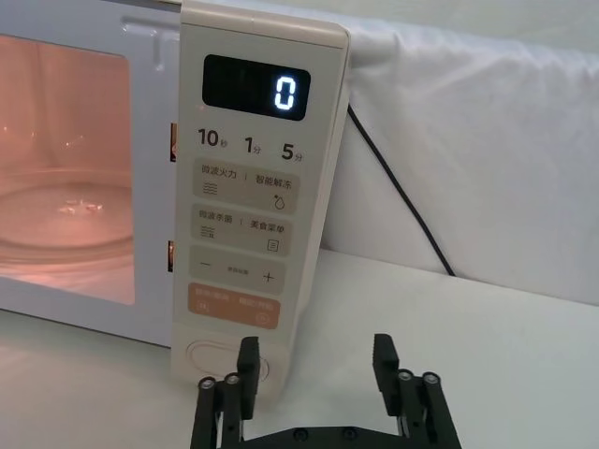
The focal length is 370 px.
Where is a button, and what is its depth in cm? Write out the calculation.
Position in the image: (217, 266)
Edge pixels: (190, 260), (284, 280)
Size in pixels = √((284 - 190)² + (280 - 260)²) = 96 px
True size ≈ 6.0 cm
Depth = focal length · true size / size in pixels = 370 · 6.0 / 96 = 23.1 cm
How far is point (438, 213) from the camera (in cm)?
44.6
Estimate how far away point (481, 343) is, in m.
0.38
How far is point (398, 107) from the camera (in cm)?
40.4
